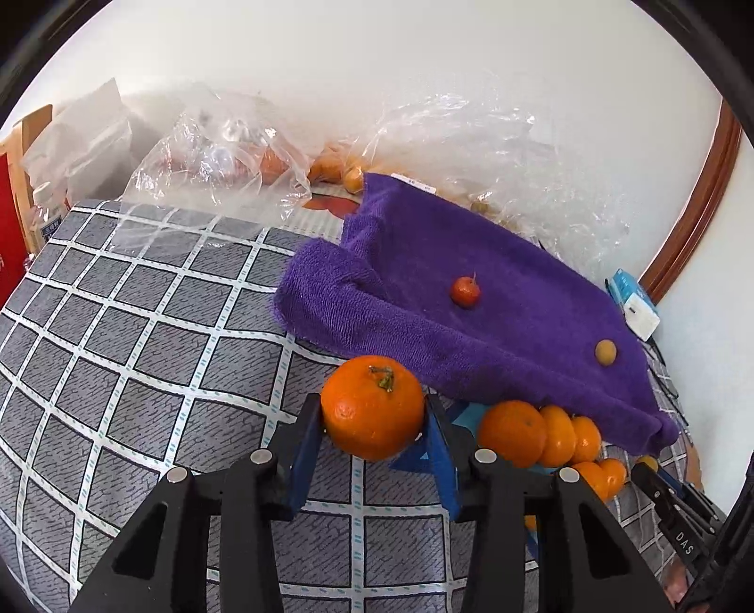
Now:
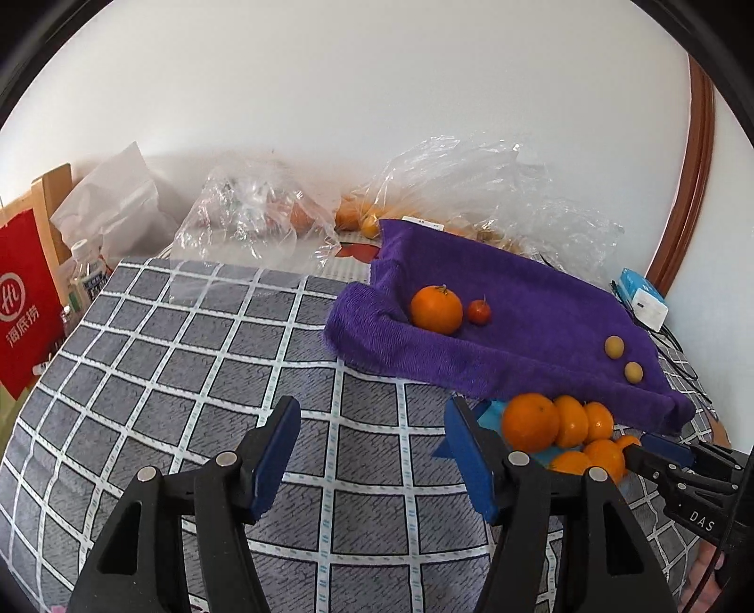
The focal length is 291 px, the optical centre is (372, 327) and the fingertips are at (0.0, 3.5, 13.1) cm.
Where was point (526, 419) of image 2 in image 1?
[511, 431]
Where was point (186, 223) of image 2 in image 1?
[146, 162]
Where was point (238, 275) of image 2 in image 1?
[191, 221]
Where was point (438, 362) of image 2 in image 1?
[411, 350]
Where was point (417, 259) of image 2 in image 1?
[401, 220]
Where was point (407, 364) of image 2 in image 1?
[373, 348]
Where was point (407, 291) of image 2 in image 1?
[384, 256]
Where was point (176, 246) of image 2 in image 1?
[130, 187]
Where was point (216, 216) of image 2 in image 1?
[179, 155]
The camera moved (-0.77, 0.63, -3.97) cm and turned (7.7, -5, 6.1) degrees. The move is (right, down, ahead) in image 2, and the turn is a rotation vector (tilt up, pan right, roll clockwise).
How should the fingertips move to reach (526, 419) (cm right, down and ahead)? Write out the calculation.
Same point in image 1: (511, 431)
Lens distortion: large, but it has little effect on this depth
Corrected for the turn = (511, 431) rotated by (-7.7, 5, -6.1) degrees = (567, 465)
Parallax in y = 465 - 419 = 46 px
Pixels from centre = 465 - 327 = 138 px
Depth = (focal length · move down - pixels from centre · move ahead) / parallax = (291 · 0.63 - 138 · (-3.97)) / 46 = (183.33 - (-547.86)) / 46 = 731.19 / 46 = 15.9 cm
Right of the camera ≈ 9.8 cm
Down from the camera ≈ 5.8 cm
Offset = (right, down, depth) - fingertips = (9.8, 5.8, 15.9) - (0.0, 3.5, 13.1) = (9.8, 2.3, 2.8) cm
Between the fingers? no
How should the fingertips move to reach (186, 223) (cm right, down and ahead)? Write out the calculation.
Same point in image 1: (146, 162)
Lens distortion: too large to triangulate
Depth by eye ≈ 23.9 cm
Right of the camera ≈ -19.1 cm
Down from the camera ≈ -10.7 cm
Offset = (right, down, depth) - fingertips = (-19.1, -10.7, 23.9) - (0.0, 3.5, 13.1) = (-19.1, -14.2, 10.8) cm
Between the fingers? no
